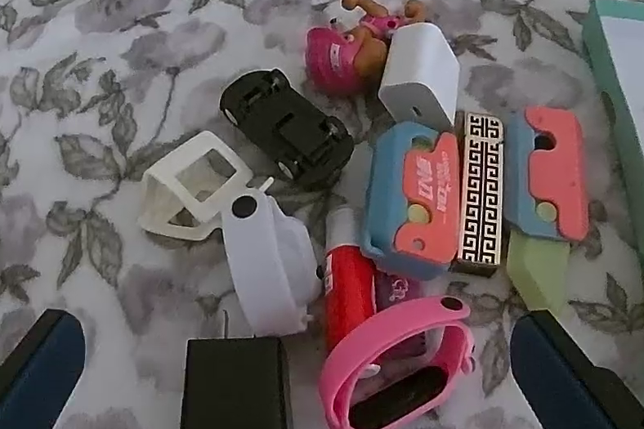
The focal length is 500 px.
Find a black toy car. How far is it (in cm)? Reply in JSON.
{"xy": [308, 145], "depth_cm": 22.2}
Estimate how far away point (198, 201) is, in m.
0.205
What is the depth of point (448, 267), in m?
0.188
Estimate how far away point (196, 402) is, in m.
0.168
